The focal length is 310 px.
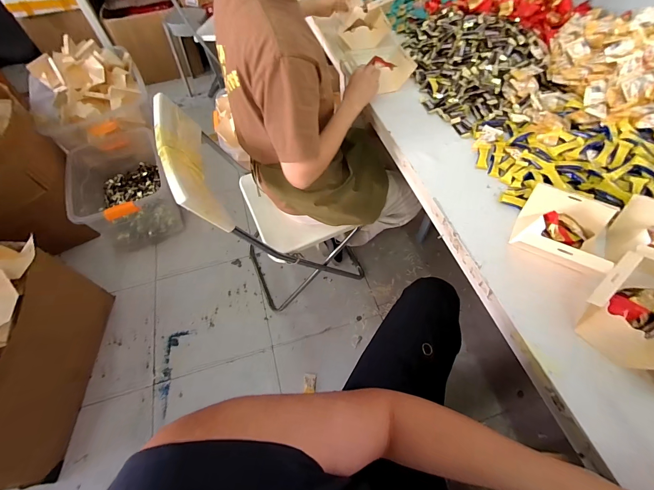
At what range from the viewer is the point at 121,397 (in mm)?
1082

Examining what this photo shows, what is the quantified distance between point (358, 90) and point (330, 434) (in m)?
0.71

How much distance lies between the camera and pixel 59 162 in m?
1.39

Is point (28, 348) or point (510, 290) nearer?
point (510, 290)

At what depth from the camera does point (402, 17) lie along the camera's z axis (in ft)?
3.41

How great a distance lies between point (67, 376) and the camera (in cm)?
97.9

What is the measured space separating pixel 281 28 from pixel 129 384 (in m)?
1.23

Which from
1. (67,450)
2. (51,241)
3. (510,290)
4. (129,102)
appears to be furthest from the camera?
(129,102)

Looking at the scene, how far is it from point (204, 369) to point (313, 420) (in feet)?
3.23

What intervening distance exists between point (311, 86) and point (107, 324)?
121.0 centimetres

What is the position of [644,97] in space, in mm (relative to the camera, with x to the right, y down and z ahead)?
(666, -309, 640)

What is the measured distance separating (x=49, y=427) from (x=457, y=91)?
1.52 m

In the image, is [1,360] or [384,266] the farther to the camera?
[384,266]

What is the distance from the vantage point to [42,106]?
5.477 ft

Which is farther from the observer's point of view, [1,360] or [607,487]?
[1,360]

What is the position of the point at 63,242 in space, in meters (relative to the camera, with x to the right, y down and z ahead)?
(-1.200, -0.012, 1.392)

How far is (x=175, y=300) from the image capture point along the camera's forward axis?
1293 millimetres

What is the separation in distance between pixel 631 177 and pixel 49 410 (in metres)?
1.59

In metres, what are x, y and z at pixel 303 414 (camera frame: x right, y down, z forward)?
(-0.025, 0.173, 0.312)

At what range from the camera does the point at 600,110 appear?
653mm

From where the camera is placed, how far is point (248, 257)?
1.39m

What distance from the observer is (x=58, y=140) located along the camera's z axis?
1427 mm

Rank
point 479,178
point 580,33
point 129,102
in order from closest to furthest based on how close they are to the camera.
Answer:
point 479,178
point 580,33
point 129,102
